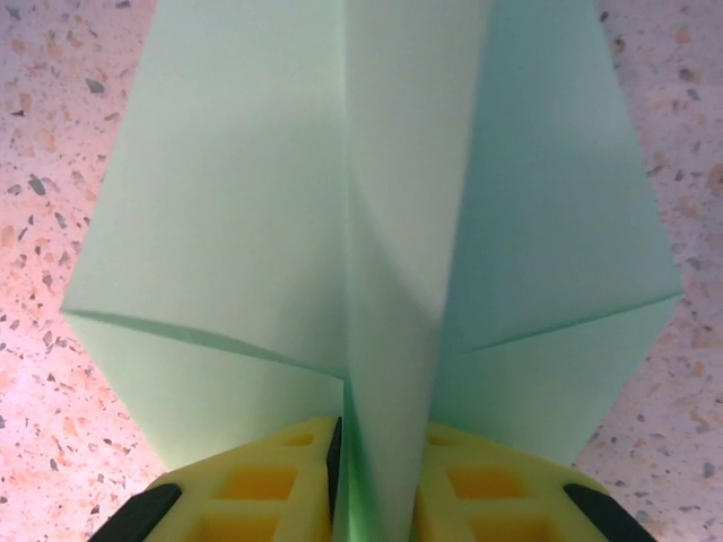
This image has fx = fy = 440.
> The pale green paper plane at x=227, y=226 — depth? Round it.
4 in
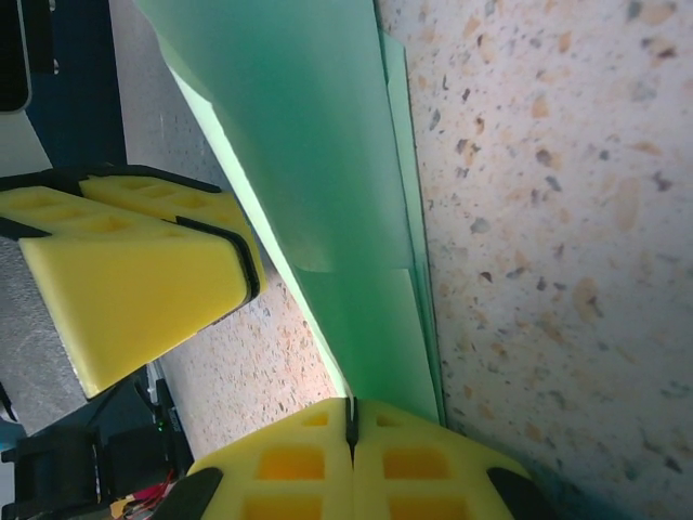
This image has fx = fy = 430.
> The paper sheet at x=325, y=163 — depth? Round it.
3 in
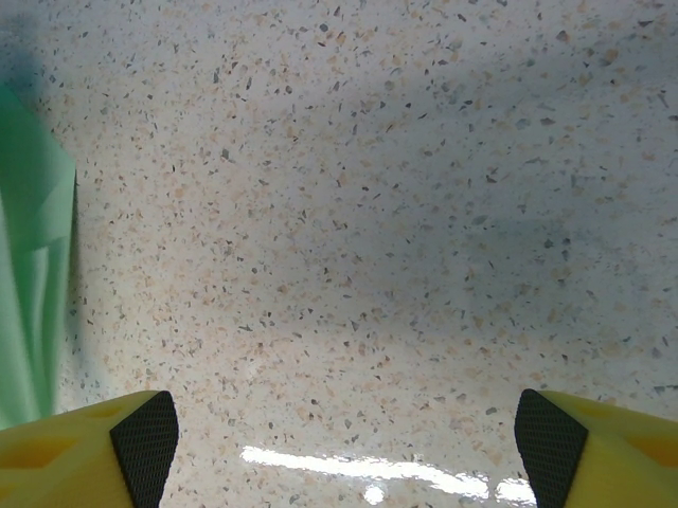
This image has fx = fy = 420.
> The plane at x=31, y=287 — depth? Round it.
8 in
